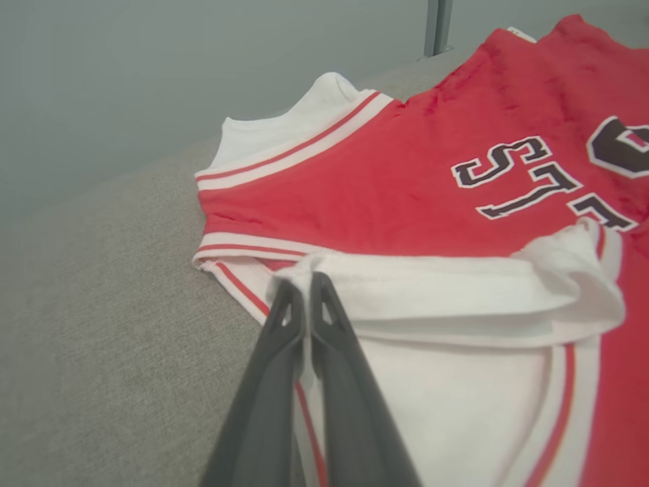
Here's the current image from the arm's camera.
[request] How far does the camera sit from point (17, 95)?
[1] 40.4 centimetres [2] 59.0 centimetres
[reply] [1] 40.4 centimetres
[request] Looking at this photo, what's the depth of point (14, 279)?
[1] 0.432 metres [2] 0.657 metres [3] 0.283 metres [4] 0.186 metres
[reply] [4] 0.186 metres
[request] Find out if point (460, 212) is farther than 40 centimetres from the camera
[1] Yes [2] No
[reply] [2] No
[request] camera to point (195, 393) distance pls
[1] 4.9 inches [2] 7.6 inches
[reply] [1] 4.9 inches
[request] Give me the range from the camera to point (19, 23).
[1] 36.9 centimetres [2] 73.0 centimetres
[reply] [1] 36.9 centimetres
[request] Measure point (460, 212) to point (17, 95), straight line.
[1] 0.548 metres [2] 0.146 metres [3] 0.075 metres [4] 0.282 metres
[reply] [1] 0.548 metres
